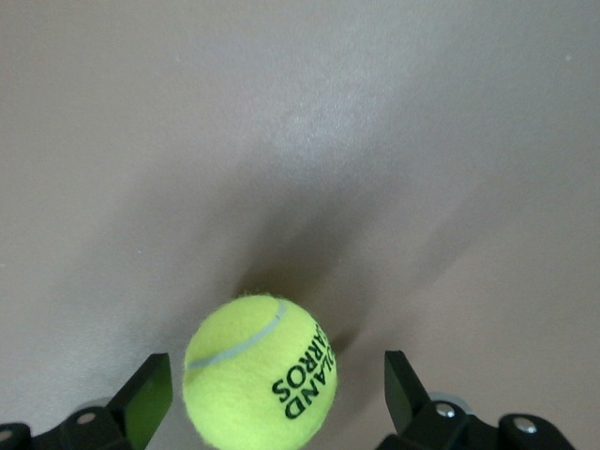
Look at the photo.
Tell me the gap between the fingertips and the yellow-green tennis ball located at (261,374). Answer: ~2.0 cm
